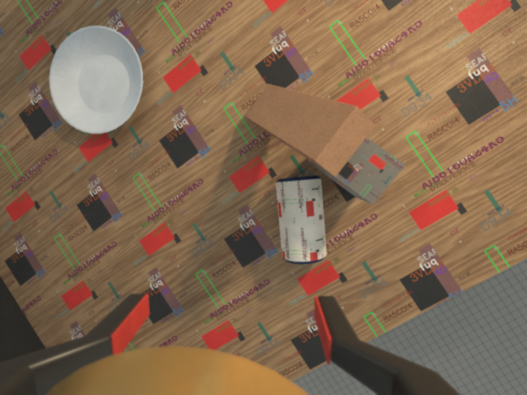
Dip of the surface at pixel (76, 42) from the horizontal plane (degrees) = 33 deg
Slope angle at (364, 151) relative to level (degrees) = 0 deg
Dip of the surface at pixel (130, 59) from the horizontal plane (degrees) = 32 deg
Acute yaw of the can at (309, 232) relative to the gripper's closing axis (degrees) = 85 deg
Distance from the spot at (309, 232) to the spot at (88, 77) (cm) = 46.0 cm
